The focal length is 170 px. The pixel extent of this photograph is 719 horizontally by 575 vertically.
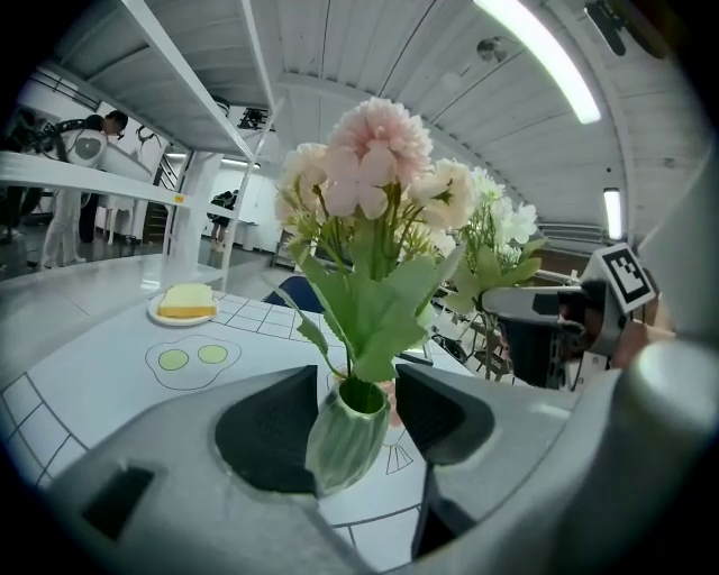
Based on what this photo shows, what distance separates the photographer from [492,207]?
0.168 m

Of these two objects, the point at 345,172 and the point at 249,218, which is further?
the point at 249,218

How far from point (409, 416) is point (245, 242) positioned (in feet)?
16.344

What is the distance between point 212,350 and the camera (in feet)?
0.694

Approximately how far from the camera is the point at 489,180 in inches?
6.71

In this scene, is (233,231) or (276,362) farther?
(233,231)

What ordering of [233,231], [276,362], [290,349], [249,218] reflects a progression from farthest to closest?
1. [249,218]
2. [233,231]
3. [290,349]
4. [276,362]

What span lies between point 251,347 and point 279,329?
88 millimetres

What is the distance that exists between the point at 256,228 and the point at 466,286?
4.834 metres

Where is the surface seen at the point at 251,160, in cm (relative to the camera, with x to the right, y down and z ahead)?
(-75.0, -85.8, 89.7)

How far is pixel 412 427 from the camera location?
0.240 ft

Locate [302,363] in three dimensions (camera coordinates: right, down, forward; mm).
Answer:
(-99, 138, 271)

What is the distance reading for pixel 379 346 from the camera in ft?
0.250

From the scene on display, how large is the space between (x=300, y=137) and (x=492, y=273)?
151.11 inches

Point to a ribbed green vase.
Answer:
[347, 440]

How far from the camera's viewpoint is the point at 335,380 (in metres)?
0.255

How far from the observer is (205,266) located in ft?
3.323

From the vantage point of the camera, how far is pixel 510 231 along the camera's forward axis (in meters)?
0.170
